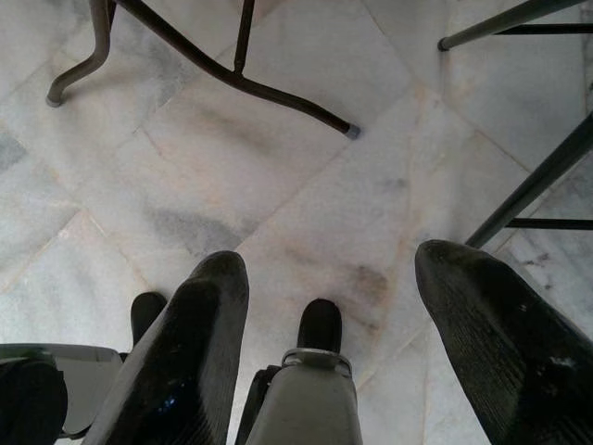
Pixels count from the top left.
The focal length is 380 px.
1. Which is the far one, the spot at (580, 142) or the spot at (326, 275)? Return JSON.
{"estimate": "spot at (326, 275)"}
2. Which is the far one, the spot at (45, 76) or the spot at (74, 399)? Return JSON.
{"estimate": "spot at (45, 76)"}
3. Which is the far one, the spot at (482, 28) or the spot at (410, 182)? Return JSON.
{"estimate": "spot at (410, 182)"}
4. The spot at (64, 141) — depth (cm)? No need to be exact. Return JSON.
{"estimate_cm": 76}
5. Any idea how far the spot at (482, 28) is from the spot at (580, 142) (cm)? No need to be exact. Return JSON.
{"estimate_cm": 26}
